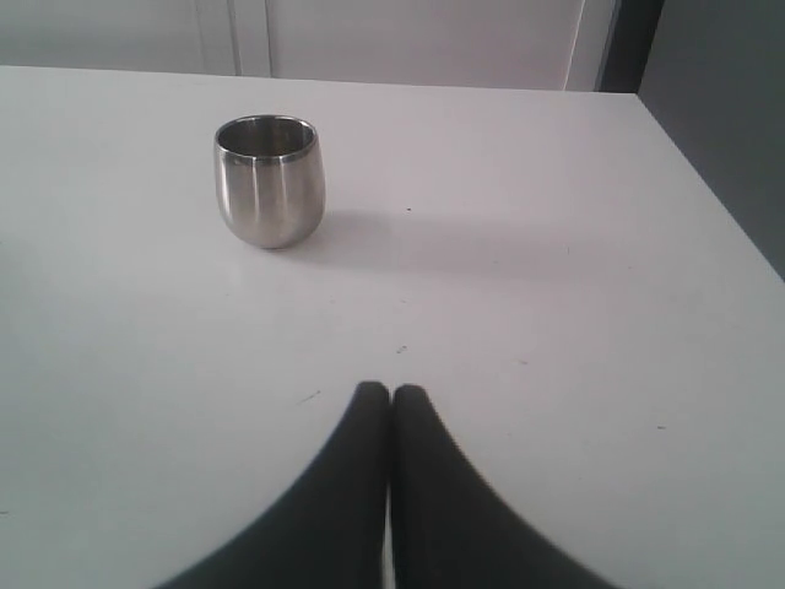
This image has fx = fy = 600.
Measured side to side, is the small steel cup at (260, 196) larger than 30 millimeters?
yes
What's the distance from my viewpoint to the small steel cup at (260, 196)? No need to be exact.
Estimated at 40 centimeters.
